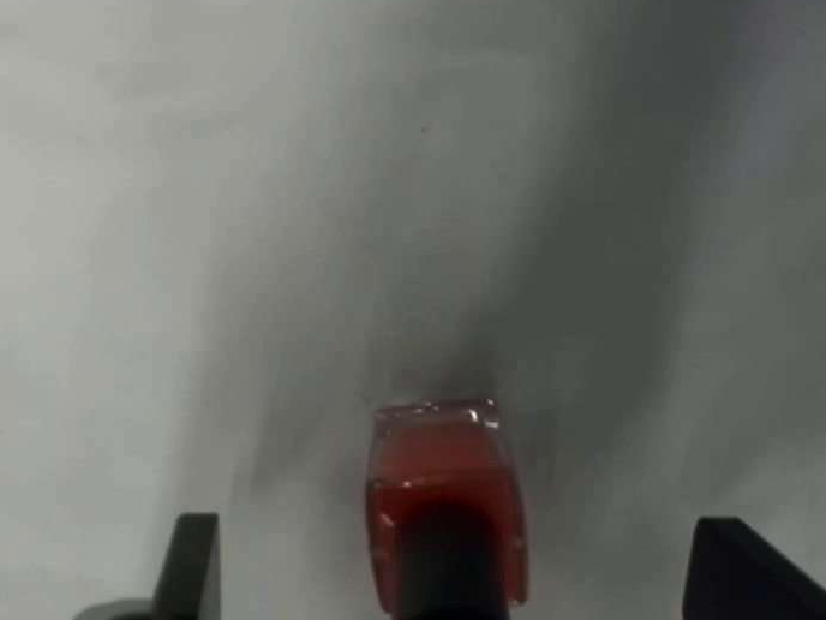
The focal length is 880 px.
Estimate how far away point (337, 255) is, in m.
0.184
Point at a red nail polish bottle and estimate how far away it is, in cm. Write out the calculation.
Position in the image: (444, 494)
Edge pixels: (373, 562), (525, 550)
Apparent size = √((525 - 373)² + (562 - 550)²) = 152 px
Real size ≈ 2.6 cm
Depth = focal length × real size / apparent size = 880 × 2.6 / 152 = 15.1 cm
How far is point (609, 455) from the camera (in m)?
0.190
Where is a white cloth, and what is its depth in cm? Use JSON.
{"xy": [1, 260], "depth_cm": 19.3}
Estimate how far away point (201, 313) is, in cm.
19.1
